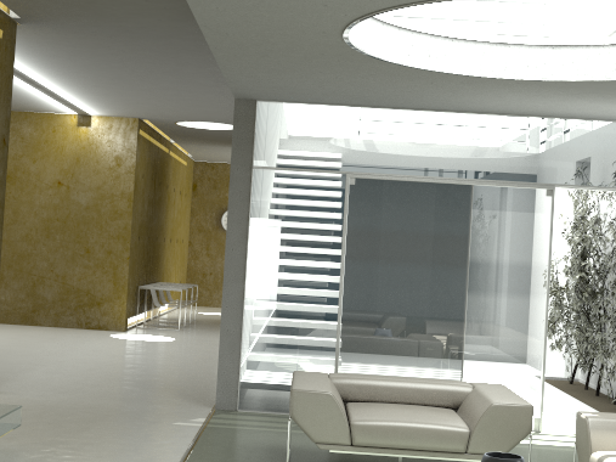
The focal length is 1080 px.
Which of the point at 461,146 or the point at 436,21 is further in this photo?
the point at 461,146

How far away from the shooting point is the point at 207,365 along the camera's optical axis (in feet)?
41.5

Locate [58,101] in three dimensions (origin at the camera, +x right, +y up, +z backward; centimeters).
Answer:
(-352, 183, -1510)

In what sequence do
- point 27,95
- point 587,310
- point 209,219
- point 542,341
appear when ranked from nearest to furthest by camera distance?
1. point 542,341
2. point 587,310
3. point 27,95
4. point 209,219

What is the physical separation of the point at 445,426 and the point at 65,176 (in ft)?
36.5

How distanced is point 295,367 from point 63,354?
4.50 m

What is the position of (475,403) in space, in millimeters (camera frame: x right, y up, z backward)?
(1069, -1098, -6931)

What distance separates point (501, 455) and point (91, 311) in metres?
12.0

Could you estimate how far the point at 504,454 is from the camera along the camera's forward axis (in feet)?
17.1

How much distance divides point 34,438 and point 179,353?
639cm

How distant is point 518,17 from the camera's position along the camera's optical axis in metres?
6.86

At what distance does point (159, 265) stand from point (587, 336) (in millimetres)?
10645

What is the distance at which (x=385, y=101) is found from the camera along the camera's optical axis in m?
9.01

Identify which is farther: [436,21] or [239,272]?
[239,272]

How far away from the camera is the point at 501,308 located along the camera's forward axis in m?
9.29

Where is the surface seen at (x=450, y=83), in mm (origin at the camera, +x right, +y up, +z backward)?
(1036, 1078, -7891)

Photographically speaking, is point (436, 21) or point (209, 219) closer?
point (436, 21)

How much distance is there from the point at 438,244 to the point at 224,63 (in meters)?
2.74

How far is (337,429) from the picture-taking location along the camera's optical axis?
6564mm

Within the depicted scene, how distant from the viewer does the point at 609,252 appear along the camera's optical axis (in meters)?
11.5

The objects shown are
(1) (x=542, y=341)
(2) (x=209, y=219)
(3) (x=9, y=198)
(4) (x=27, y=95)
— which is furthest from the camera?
(2) (x=209, y=219)

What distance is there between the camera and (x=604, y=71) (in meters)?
7.35

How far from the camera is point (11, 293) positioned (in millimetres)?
16477
